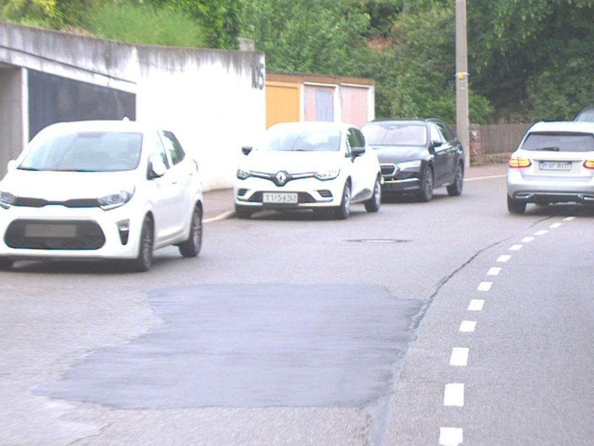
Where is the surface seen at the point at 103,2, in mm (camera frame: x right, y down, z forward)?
(-3568, -4007, 41609)

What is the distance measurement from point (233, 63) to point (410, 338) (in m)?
26.7

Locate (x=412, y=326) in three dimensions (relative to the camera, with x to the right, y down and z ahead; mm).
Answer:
(878, 776, 17302)

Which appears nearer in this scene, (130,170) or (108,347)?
(108,347)

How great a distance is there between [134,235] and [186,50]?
1826 centimetres

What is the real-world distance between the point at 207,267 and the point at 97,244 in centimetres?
217

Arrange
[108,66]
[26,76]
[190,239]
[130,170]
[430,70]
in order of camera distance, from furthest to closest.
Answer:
1. [430,70]
2. [108,66]
3. [26,76]
4. [190,239]
5. [130,170]

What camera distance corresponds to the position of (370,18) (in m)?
66.4

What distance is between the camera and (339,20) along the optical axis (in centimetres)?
6780

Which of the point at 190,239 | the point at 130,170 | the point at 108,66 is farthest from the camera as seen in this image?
the point at 108,66

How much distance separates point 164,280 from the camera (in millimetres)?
22031

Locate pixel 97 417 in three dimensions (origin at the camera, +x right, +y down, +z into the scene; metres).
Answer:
(-1.05, 1.02, 12.02)

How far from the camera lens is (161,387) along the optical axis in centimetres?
1324

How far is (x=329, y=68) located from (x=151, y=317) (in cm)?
4768

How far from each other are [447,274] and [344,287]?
2159mm

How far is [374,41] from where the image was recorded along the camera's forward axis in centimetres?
7394

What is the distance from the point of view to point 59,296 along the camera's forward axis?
2016 cm

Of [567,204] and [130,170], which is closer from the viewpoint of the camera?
[130,170]

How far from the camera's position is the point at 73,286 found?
69.0ft

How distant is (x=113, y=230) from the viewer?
22.0 metres

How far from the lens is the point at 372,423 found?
39.0ft

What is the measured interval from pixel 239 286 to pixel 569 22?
50.8 meters
